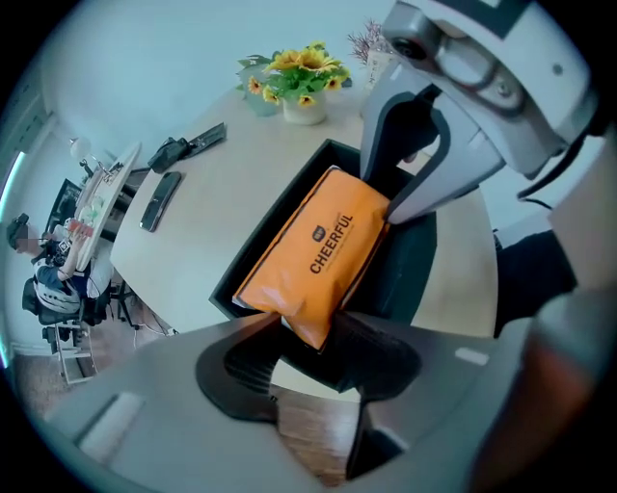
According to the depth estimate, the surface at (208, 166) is 286 mm from the camera.
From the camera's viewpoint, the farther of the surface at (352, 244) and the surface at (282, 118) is the surface at (282, 118).
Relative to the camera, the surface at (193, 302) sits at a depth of 196 mm.
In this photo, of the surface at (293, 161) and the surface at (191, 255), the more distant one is the surface at (293, 161).
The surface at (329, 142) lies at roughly 144 mm from the camera.
